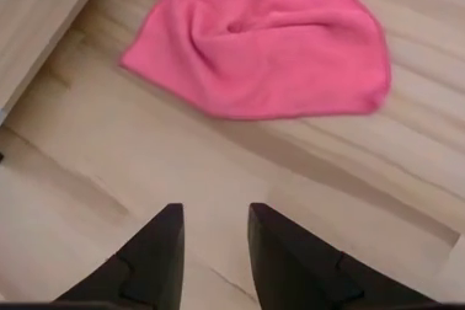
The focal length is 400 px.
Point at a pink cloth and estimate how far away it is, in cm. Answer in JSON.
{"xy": [258, 43], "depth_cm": 38.8}
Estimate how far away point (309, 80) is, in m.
0.38
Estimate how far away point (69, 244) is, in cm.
39.7
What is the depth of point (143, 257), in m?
0.07
